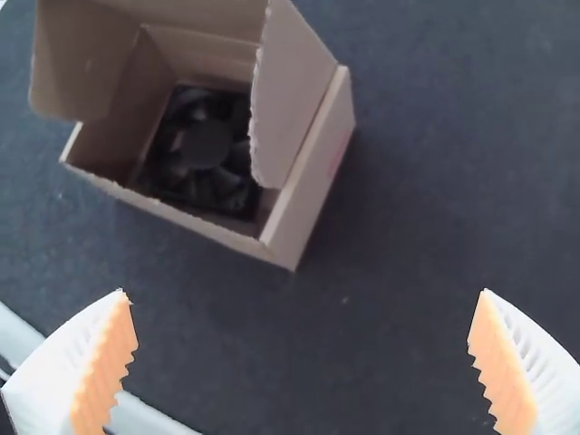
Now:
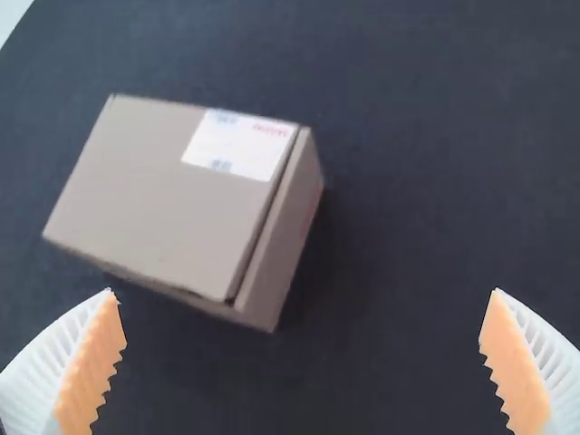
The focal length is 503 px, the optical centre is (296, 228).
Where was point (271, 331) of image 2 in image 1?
[293, 269]
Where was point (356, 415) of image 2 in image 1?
[371, 365]
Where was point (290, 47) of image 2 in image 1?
out of view
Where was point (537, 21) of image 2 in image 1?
out of view
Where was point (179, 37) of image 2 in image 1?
out of view
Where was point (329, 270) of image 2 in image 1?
[354, 213]
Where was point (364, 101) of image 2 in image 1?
[399, 46]
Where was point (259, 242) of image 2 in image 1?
[289, 181]
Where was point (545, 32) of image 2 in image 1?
out of view
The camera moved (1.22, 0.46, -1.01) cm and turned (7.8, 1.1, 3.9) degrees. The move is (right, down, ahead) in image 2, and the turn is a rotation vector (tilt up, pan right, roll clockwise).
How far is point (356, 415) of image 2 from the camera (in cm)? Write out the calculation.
In image 1: (371, 365)
Lens distortion: too large to triangulate
Estimated depth ≈ 34.3 cm
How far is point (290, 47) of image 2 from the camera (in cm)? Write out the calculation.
In image 1: out of view, so can't triangulate
Estimated depth ≈ 47.0 cm
